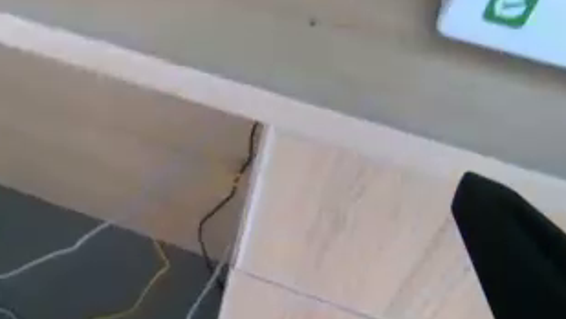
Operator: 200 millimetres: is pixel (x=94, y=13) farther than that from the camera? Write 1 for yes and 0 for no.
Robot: 1
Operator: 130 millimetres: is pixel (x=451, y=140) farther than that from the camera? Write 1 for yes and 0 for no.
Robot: 1
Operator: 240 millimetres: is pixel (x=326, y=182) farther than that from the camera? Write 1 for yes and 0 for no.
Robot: 1
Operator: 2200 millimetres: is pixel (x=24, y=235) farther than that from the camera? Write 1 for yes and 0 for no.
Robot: 0
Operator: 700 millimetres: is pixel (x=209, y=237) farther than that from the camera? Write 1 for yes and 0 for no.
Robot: 1
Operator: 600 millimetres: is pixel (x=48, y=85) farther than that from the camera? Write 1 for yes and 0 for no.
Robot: 1
